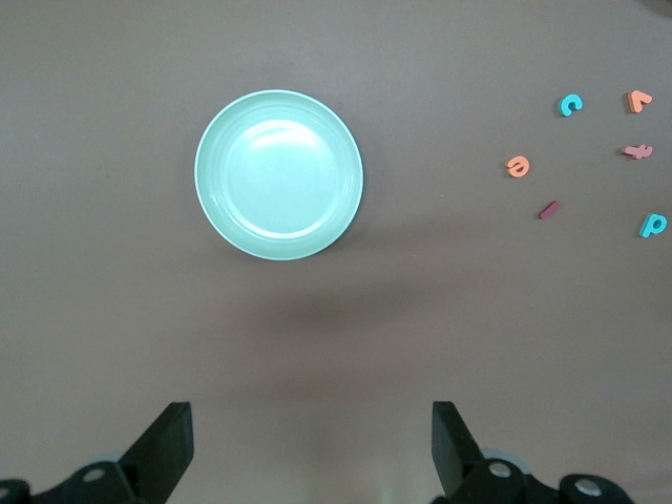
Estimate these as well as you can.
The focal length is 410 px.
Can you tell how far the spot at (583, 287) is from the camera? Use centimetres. roughly 54.3 centimeters
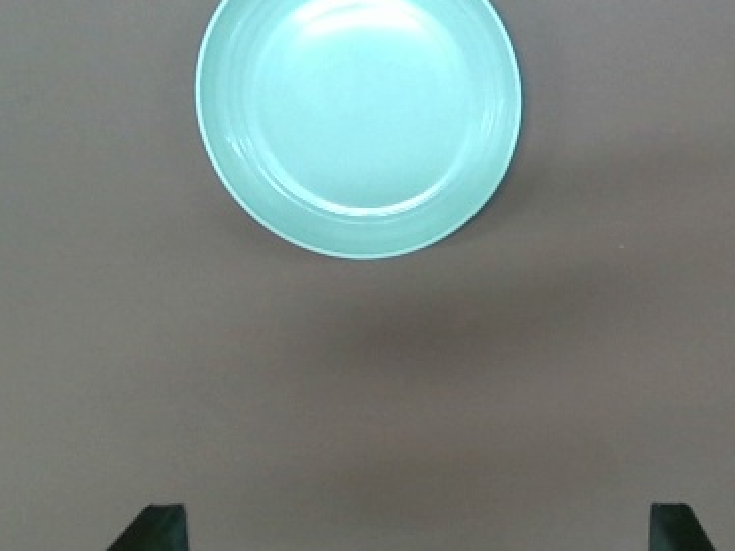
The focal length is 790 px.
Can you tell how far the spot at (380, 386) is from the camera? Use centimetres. roughly 55.4 centimeters
